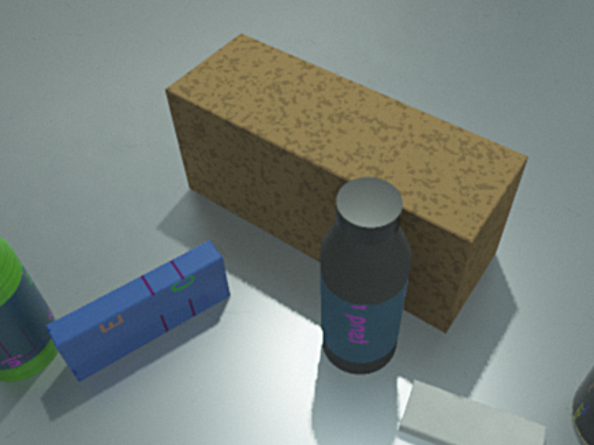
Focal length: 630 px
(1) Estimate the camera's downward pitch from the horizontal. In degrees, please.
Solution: 51
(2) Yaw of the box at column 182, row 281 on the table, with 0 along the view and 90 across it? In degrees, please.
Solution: 59
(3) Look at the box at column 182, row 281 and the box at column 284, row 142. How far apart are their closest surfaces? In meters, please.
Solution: 0.047
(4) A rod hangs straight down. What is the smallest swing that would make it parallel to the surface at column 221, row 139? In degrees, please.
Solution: 0
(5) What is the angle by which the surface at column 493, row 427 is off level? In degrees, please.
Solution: 0
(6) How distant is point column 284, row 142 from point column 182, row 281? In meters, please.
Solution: 0.098
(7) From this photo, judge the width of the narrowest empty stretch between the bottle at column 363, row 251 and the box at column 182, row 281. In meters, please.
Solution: 0.063
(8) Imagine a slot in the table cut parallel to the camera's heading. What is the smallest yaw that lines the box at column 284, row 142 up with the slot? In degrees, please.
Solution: 51
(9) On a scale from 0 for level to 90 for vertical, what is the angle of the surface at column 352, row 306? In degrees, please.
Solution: 90
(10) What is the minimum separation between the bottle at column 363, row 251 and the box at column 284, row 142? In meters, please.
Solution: 0.009
